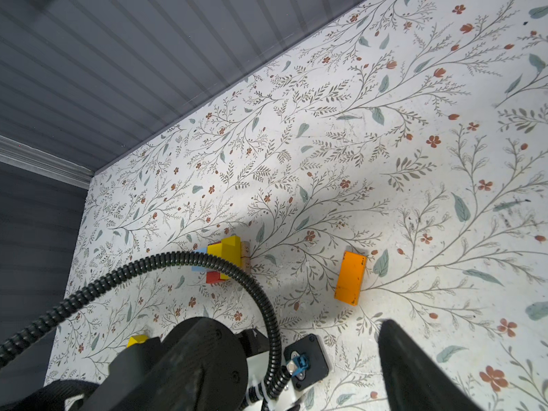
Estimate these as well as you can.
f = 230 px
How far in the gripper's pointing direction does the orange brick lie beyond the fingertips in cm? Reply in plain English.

Measured along the approach axis, the fingertips are short of the orange brick by 15.6 cm.

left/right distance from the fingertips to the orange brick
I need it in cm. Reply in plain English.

Laterally, the orange brick lies away from the gripper tips by 7.0 cm to the right.

